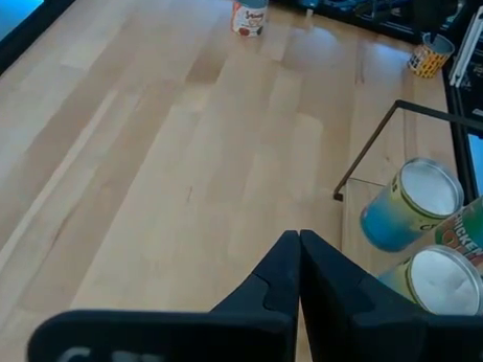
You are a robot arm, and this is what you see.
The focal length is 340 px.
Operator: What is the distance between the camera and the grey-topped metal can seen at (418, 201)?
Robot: 326 millimeters
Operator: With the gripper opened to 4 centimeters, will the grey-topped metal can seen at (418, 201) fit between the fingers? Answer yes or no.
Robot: no
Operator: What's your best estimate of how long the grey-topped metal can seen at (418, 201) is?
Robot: 115 millimeters
